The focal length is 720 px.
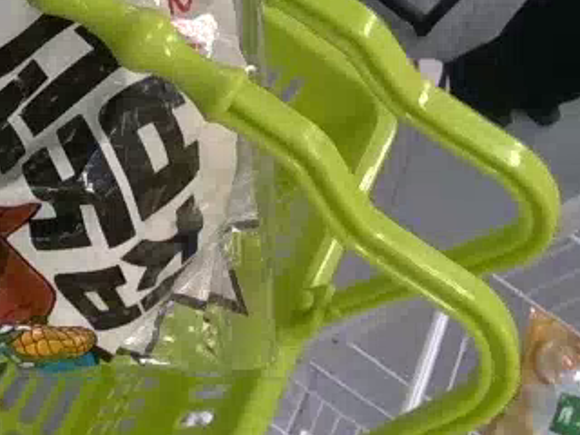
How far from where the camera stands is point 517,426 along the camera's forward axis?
514 mm

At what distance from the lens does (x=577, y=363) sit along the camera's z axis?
536mm

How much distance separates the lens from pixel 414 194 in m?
1.710

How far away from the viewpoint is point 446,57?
1866 millimetres

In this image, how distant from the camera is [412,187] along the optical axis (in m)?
1.719

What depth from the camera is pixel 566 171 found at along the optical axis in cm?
192.8
